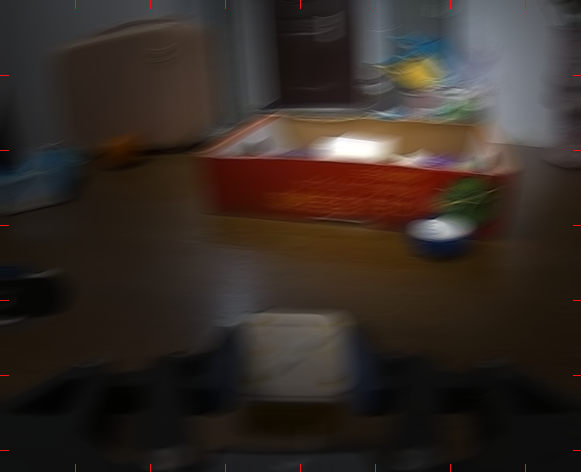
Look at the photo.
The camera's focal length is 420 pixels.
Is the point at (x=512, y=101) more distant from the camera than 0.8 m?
Yes

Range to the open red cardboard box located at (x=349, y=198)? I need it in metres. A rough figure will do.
Approx. 0.43 m

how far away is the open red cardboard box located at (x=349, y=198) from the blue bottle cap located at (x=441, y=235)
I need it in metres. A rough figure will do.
Approx. 0.11 m

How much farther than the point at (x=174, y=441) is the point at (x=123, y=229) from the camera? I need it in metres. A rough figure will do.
Approx. 0.40 m

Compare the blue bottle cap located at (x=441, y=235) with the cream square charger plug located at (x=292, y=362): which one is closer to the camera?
The cream square charger plug

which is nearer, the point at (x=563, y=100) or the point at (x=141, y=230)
The point at (x=141, y=230)

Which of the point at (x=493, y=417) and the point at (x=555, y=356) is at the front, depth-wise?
The point at (x=493, y=417)

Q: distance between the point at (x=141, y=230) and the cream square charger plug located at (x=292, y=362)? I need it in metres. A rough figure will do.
Approx. 0.37 m

